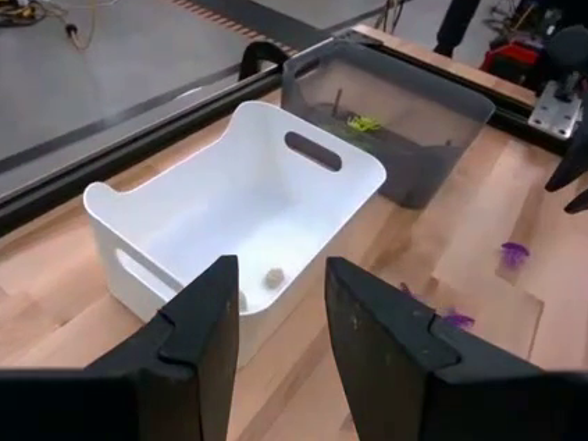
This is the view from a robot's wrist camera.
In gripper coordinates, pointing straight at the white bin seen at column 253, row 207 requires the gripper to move down.
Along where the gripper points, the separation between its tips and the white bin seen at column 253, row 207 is 280 millimetres.
